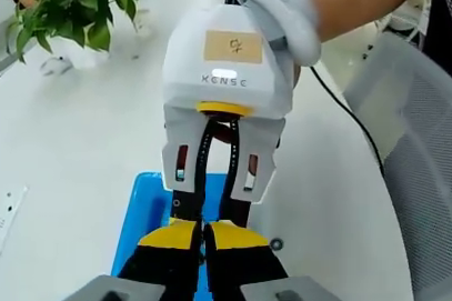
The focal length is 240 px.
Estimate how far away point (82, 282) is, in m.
0.20
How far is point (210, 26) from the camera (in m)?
0.10
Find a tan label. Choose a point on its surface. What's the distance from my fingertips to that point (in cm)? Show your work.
Where the fingertips would meet: pixel (208, 226), depth ≈ 11.6 cm
Tan label: pixel (233, 46), depth ≈ 10.0 cm
Ahead = object depth - fingertip depth = 10.0 - 11.6 = -1.6 cm
Right of the fingertips ≈ 1.0 cm
Down from the fingertips ≈ -9.0 cm
Distance = √(ahead² + right² + down²) = √((-1.6)² + 1.0² + (-9.0)²) = 9.2 cm
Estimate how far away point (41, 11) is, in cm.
42.8
